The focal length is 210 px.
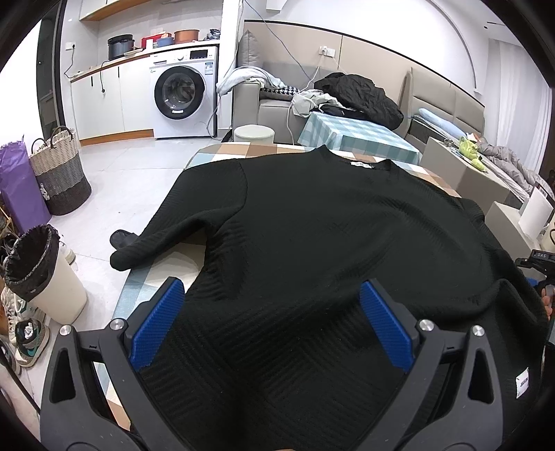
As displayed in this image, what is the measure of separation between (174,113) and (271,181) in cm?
166.5

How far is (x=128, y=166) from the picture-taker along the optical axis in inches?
51.51

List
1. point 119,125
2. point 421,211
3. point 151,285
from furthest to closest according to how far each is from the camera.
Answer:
point 119,125 > point 421,211 > point 151,285

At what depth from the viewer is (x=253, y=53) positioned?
1445 millimetres

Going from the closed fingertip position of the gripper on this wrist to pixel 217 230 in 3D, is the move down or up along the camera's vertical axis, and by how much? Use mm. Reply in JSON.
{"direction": "up", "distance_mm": 25}

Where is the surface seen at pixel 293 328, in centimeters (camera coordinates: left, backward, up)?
(-1.9, -14.2, -7.9)

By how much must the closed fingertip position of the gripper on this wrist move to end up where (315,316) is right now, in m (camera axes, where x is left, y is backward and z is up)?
(-0.036, -0.018, -0.038)

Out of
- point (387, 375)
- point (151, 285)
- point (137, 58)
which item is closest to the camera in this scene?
point (387, 375)

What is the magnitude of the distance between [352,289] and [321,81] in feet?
6.401

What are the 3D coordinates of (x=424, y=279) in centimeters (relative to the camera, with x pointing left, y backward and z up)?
(-19.1, -20.2, -7.2)

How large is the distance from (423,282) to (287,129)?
5.107 feet

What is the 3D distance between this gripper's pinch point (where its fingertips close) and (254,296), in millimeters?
55

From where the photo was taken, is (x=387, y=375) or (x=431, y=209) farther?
(x=431, y=209)

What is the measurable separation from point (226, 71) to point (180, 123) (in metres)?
0.608

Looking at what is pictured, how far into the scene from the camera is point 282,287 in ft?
0.604

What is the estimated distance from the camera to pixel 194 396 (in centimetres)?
10.2

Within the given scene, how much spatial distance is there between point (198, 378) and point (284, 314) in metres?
0.079

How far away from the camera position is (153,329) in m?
0.074

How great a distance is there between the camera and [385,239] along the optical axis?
24.6 cm

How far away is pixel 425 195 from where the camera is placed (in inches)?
14.36

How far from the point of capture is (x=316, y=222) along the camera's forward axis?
0.266 metres

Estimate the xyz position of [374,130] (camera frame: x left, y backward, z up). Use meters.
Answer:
(-0.722, -1.230, 0.607)

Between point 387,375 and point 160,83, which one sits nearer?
point 387,375

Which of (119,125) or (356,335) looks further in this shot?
(119,125)

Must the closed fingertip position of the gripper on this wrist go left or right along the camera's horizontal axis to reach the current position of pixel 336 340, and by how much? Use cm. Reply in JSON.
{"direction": "right", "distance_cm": 5.7}

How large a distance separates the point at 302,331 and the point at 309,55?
2.492 m

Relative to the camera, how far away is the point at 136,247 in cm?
18.3
